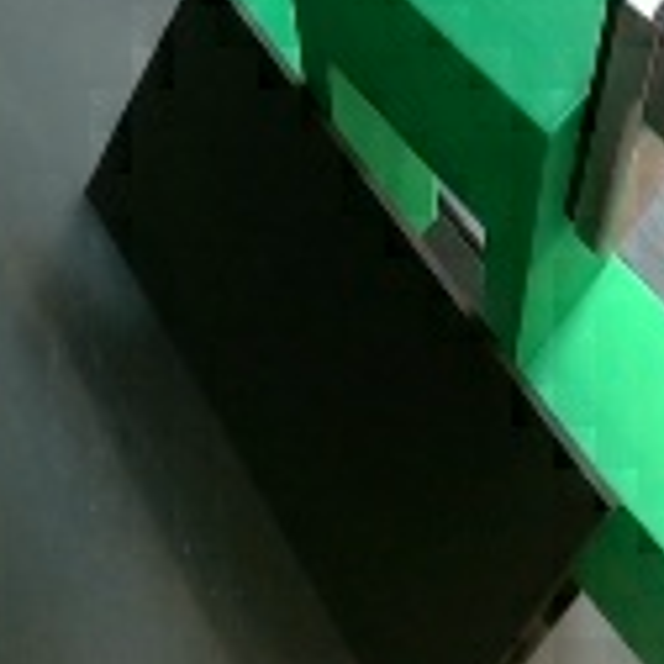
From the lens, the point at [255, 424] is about 17 cm away.
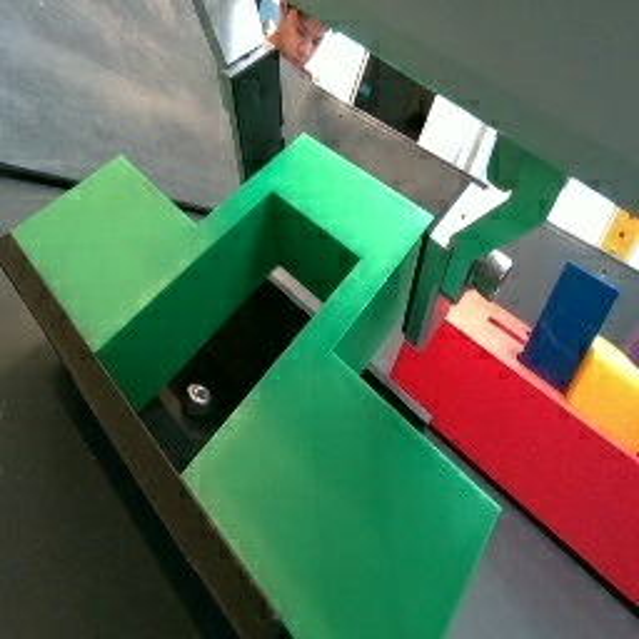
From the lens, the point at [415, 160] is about 57 cm away.
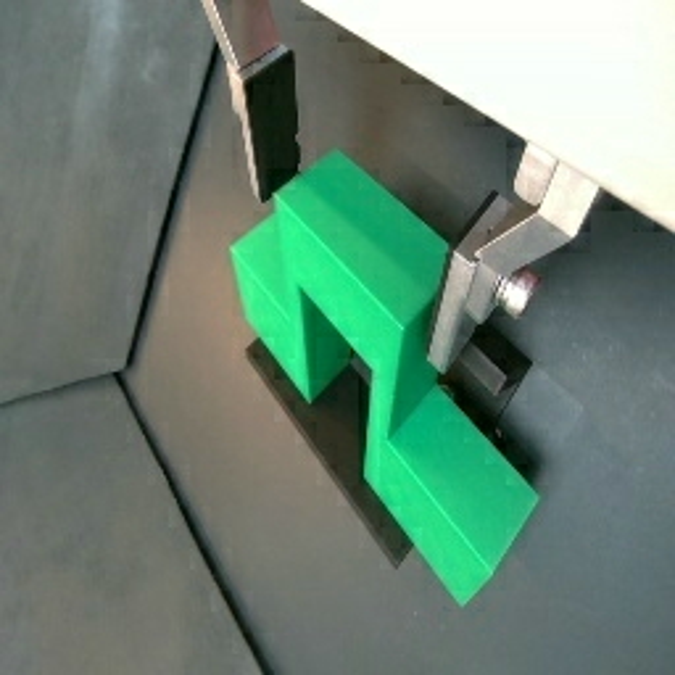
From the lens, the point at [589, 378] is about 17 cm away.
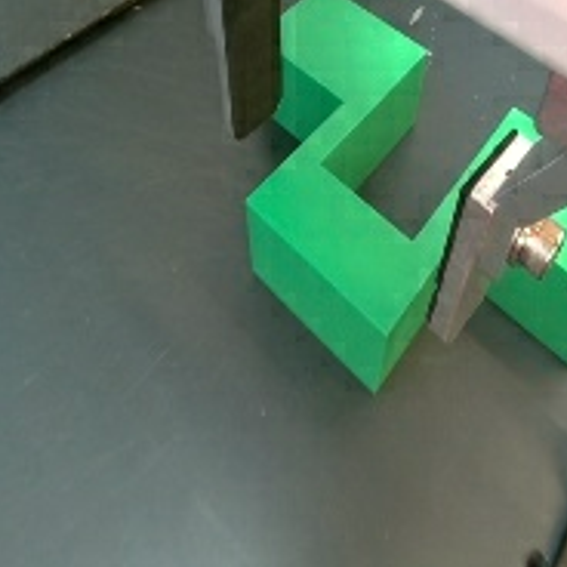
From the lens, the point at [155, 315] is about 18 cm away.
